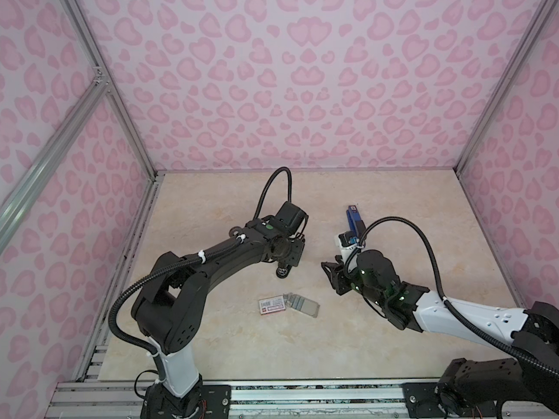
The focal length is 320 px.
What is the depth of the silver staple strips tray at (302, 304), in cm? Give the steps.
Physical size: about 10.7 cm
Edge pixels: (283, 298), (320, 310)
Apparent size = sqrt((320 - 283)^2 + (310 - 298)^2) = 39 px
Distance = focal length * physical size / apparent size = 320 * 10.7 / 39 = 87.8 cm
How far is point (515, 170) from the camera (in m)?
0.991
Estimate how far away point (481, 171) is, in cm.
115.7
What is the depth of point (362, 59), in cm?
94.4
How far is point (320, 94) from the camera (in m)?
1.028
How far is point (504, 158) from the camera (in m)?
1.037
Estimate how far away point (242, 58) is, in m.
0.938
